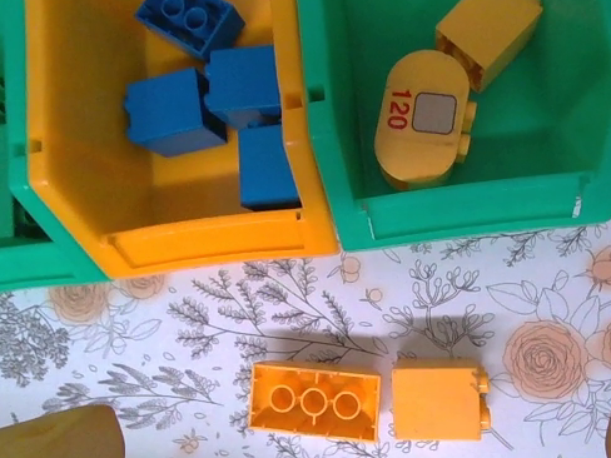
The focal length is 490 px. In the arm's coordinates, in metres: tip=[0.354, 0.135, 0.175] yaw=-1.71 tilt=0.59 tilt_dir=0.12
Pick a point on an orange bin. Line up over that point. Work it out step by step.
Orange bin: at (168, 242)
Going straight down, the gripper lands at: (417, 351)
Gap right in the image ≈ -0.112 m
Gap up in the image ≈ 0.055 m
Image right, in the arm's axes = (cos(yaw), sin(yaw)) = (cos(-1.71), sin(-1.71)) = (-0.139, -0.990)
Image up, in the arm's axes = (-sin(yaw), cos(yaw)) = (0.990, -0.139)
Move = gap right · image right + gap up · image up = -0.112 · (-0.139, -0.990) + 0.055 · (0.990, -0.139) = (0.070, 0.103) m
New position = tip + move = (0.354, 0.135) + (0.070, 0.103) = (0.424, 0.238) m
Distance to move = √(0.070² + 0.103²) = 0.125 m
Already lined up (within 0.02 m)? 0.125 ≥ 0.02, so no
